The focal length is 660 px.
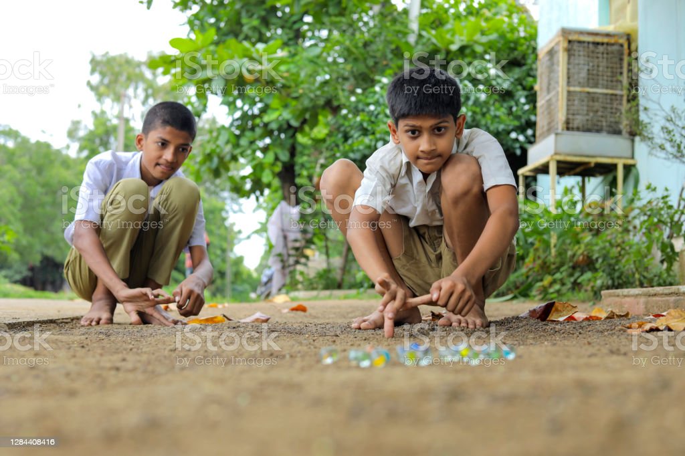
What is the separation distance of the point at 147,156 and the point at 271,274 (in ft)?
23.2

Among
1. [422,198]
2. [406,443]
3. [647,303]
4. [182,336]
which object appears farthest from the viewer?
[647,303]

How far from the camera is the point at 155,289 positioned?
10.4 feet

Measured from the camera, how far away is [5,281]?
18.0 m

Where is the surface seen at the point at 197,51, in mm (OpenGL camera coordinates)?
(-1588, 1924, -7258)

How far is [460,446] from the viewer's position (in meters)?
0.74

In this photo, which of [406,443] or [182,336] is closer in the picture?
[406,443]

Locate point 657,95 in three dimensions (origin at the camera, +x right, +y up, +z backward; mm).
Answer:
(2694, 1129, -5680)

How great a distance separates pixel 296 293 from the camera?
8.04 metres

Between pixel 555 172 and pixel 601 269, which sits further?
pixel 555 172

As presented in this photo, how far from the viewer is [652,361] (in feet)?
4.66

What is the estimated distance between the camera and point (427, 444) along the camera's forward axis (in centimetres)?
75

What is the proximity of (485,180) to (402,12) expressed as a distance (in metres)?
6.71

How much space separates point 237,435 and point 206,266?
237 centimetres

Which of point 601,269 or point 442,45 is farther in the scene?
point 442,45

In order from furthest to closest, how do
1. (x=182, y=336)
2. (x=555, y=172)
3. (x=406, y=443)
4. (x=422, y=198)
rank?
(x=555, y=172) → (x=422, y=198) → (x=182, y=336) → (x=406, y=443)

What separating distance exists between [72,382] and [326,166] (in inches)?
276

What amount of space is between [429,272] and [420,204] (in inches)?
12.0

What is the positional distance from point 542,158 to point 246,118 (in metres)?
3.61

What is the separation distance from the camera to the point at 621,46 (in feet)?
22.5

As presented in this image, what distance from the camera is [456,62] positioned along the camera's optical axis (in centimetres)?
773

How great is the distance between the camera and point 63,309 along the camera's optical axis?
15.4 feet

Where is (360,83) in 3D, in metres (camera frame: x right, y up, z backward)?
(0.21, 1.75, -8.06)
